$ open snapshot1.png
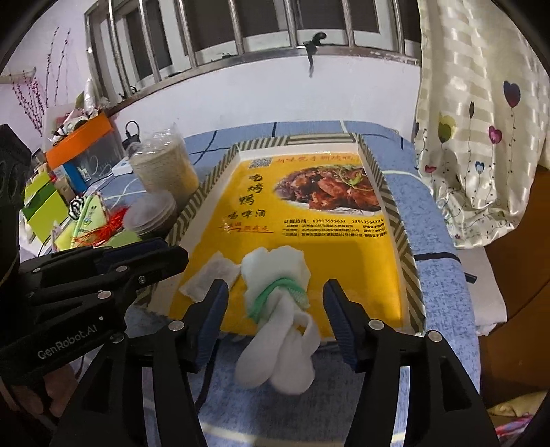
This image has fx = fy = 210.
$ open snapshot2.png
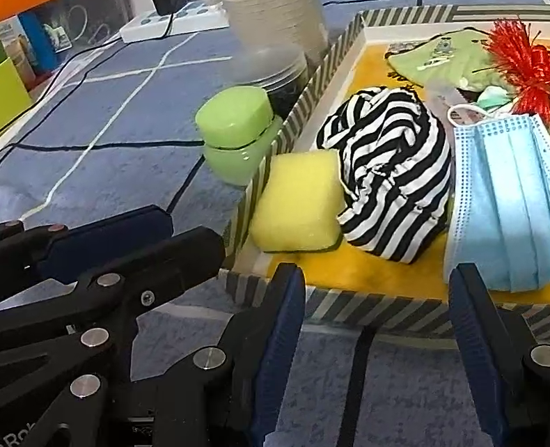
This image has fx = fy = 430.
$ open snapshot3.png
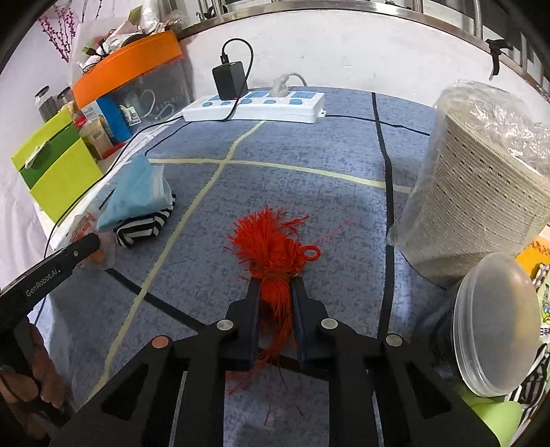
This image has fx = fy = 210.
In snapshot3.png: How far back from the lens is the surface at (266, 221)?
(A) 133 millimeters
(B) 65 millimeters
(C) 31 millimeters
(A) 133 millimeters
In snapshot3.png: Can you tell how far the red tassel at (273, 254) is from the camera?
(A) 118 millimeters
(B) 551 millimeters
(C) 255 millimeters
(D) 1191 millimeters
(A) 118 millimeters
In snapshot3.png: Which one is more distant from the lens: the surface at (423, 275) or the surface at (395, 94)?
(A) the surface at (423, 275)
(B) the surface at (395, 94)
(B) the surface at (395, 94)
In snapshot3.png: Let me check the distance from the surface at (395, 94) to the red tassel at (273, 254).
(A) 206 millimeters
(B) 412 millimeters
(B) 412 millimeters
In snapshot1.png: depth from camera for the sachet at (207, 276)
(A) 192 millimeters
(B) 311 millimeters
(A) 192 millimeters
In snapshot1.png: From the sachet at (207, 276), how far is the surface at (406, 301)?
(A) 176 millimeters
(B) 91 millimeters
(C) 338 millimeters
(A) 176 millimeters
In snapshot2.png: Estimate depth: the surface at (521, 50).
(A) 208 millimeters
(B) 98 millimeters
(A) 208 millimeters
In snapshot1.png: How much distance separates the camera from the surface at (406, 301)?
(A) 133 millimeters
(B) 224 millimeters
(A) 133 millimeters
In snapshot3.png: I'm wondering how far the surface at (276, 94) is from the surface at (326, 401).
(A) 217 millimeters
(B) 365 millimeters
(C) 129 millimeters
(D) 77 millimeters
(B) 365 millimeters
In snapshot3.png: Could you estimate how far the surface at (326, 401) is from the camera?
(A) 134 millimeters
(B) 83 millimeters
(B) 83 millimeters
